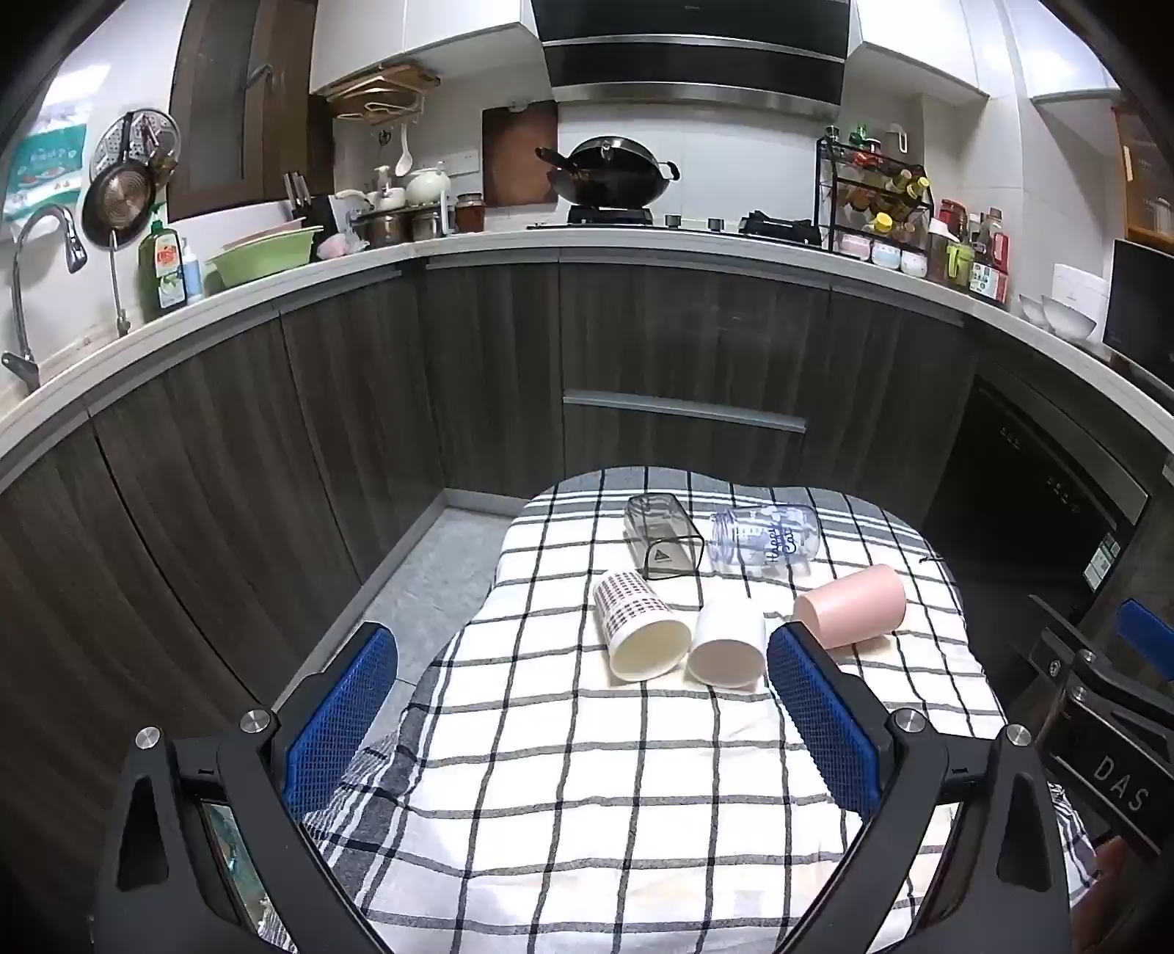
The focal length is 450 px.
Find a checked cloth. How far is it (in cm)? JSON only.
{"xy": [587, 770], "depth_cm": 30.1}
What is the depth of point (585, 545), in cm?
52.8
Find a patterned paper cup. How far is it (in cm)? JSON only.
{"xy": [640, 624], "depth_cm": 34.4}
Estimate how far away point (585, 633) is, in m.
0.419
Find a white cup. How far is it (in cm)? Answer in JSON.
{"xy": [728, 643], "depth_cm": 33.4}
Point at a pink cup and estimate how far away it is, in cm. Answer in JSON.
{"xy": [851, 605], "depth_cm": 36.0}
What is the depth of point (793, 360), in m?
0.875
